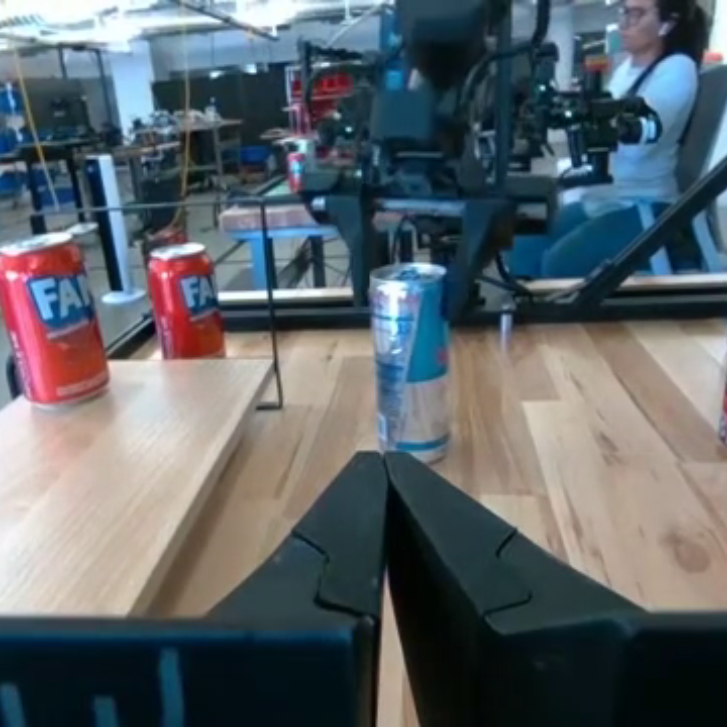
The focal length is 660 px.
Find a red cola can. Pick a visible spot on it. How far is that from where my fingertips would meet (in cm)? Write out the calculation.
Where the fingertips would meet: at (386, 484), depth: about 11.0 cm
Red cola can: at (180, 269), depth: about 63.3 cm
Ahead = object depth - fingertip depth = 63.3 - 11.0 = 52.3 cm
Right of the fingertips: about -15.0 cm
Down from the fingertips: about -11.6 cm
Total distance = sqrt(ahead^2 + right^2 + down^2) = sqrt(52.3^2 + (-15.0)^2 + (-11.6)^2) = 55.6 cm
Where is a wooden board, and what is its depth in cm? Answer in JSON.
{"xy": [49, 511], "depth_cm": 36.4}
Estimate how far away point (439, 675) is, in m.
0.07
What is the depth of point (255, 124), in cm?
396.2
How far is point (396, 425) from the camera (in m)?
0.46
